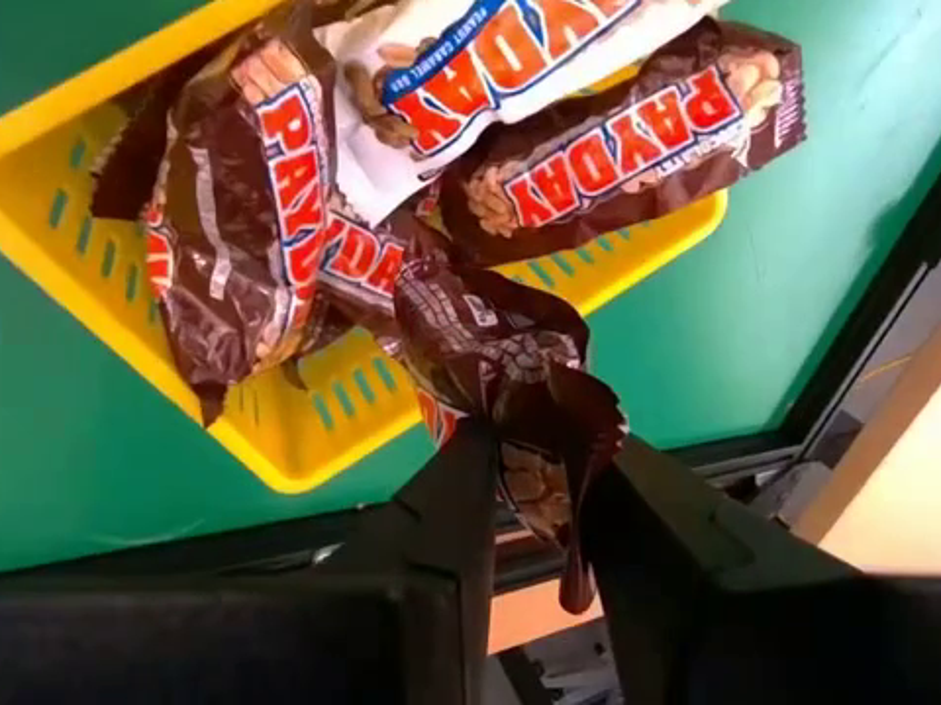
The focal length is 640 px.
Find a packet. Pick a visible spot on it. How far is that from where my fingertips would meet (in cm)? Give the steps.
Where the fingertips would meet: at (532, 462), depth ≈ 10.9 cm
Packet: at (571, 175), depth ≈ 14.8 cm
Ahead = object depth - fingertip depth = 14.8 - 10.9 = 3.9 cm
Right of the fingertips ≈ 1.3 cm
Down from the fingertips ≈ -6.0 cm
Distance = √(ahead² + right² + down²) = √(3.9² + 1.3² + (-6.0)²) = 7.3 cm
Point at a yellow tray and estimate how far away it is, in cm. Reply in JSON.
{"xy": [16, 183], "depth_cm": 11.1}
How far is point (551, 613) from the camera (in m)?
0.414
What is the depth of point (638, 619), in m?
0.080
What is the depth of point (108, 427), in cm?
20.0
